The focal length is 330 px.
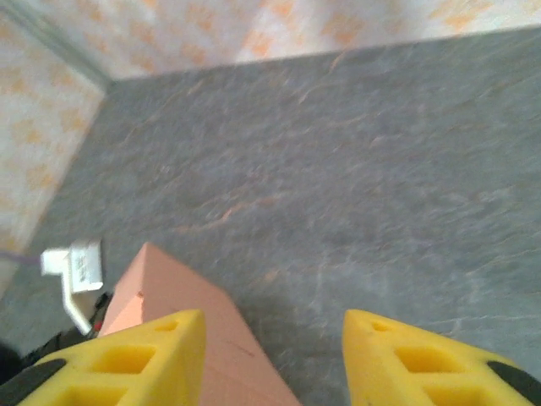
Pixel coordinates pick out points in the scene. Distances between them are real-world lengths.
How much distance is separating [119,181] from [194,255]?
253 millimetres

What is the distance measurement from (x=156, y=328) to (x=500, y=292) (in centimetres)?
31.2

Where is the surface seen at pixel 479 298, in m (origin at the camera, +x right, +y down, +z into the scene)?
(0.183, 0.087, 0.292)

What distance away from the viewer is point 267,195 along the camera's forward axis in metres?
0.44

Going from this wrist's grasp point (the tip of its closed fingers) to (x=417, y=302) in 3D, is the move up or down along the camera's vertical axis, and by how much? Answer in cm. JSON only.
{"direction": "down", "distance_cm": 6.2}

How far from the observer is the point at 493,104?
35.6 centimetres

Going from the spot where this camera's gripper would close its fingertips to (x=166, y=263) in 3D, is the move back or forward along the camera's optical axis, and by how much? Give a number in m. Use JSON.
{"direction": "forward", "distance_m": 0.197}

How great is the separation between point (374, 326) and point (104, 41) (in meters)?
0.76

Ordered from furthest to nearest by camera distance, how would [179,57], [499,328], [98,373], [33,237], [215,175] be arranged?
1. [33,237]
2. [179,57]
3. [215,175]
4. [499,328]
5. [98,373]

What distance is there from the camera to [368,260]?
1.143ft

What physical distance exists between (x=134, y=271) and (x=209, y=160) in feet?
0.95

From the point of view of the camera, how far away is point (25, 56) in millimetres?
638

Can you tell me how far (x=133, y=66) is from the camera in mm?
696

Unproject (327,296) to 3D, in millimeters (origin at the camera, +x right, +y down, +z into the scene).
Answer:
(57, 103, 352)

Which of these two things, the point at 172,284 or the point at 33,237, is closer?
the point at 172,284

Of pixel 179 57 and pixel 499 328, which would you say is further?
pixel 179 57

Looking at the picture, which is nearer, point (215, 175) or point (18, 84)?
point (215, 175)

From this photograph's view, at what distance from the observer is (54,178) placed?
2.317 ft

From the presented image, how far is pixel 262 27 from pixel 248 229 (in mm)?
305

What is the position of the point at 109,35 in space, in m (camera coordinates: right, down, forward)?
(-0.314, -0.313, 0.625)

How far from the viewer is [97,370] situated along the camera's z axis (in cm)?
6.6

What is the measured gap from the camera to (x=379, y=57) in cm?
45.0

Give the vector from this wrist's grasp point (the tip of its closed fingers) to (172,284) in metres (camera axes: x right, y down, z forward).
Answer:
(-0.077, 0.029, 0.157)

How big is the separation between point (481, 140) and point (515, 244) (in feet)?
0.38

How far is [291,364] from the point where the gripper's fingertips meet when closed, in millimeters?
282

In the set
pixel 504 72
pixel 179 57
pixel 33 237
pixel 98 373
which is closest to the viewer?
pixel 98 373

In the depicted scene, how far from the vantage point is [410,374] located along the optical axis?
0.06m
